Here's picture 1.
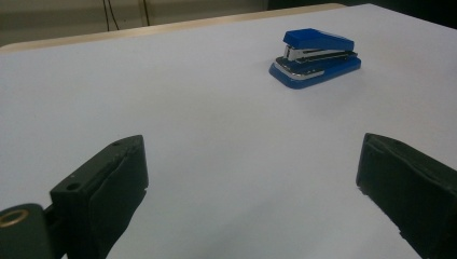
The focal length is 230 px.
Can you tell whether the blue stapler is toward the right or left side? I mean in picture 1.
Right.
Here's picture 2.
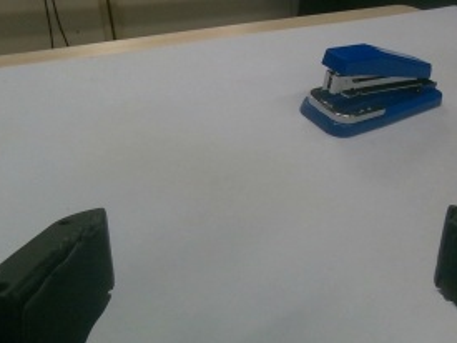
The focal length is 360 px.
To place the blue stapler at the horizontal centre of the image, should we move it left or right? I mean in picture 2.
Left.
